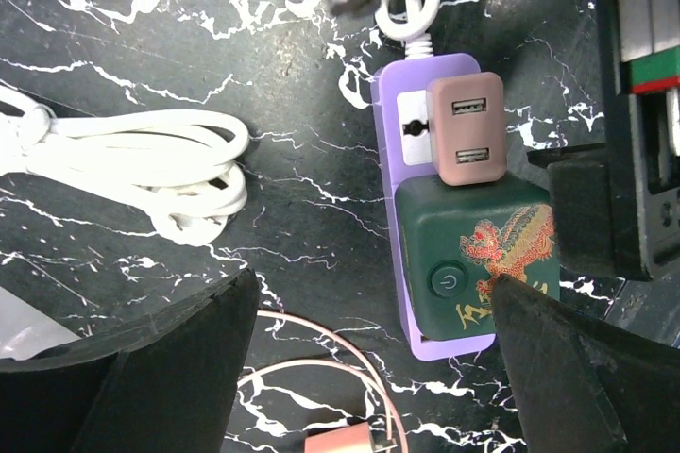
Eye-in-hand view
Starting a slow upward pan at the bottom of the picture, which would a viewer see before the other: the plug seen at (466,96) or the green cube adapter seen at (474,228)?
the green cube adapter
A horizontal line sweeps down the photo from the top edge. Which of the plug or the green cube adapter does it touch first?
the plug
